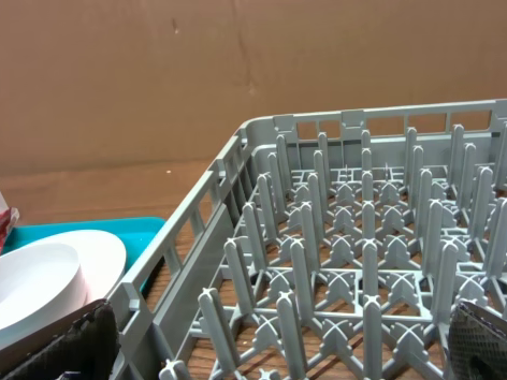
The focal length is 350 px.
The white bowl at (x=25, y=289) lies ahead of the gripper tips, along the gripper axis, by 221 millimetres.
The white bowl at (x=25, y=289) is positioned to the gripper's left.
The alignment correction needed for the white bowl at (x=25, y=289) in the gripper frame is 277 millimetres to the left and 178 millimetres down.
